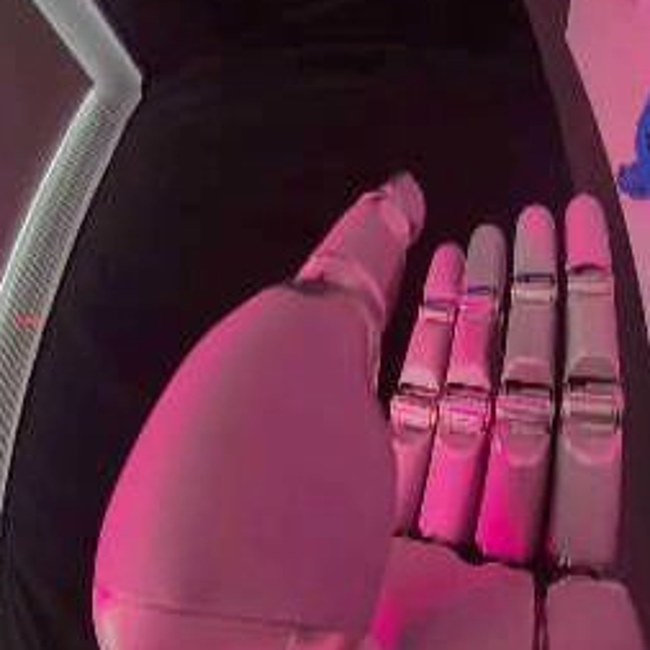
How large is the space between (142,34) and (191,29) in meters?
0.238

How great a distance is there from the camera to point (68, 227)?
122.5cm

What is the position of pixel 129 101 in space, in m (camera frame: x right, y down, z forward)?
(-0.948, -0.856, 1.415)

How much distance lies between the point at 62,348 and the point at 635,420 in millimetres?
1475

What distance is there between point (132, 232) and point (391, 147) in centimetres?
86.5

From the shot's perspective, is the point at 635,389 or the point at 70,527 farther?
the point at 70,527

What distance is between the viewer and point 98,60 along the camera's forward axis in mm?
1221

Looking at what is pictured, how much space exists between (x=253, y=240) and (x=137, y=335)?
0.408 metres

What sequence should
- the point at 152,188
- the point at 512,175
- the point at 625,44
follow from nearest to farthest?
the point at 625,44
the point at 512,175
the point at 152,188

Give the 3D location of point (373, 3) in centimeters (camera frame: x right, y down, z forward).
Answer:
(14.0, -80.2, 91.1)

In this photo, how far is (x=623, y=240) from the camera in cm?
22.9

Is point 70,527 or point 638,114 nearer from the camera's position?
point 638,114

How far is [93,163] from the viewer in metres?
1.303

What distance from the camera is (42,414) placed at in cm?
102.5

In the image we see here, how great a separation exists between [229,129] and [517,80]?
2.717 ft

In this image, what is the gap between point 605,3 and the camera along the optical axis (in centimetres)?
19.3

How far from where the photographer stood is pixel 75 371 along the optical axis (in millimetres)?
998

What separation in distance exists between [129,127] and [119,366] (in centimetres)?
97.5

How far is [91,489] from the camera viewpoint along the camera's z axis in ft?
2.739

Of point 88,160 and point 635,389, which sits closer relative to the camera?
point 635,389

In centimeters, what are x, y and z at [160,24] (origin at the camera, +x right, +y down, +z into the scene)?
(-70.9, -101.3, 118.8)

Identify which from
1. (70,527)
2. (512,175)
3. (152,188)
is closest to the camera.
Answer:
(512,175)

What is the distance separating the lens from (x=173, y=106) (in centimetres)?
123.7
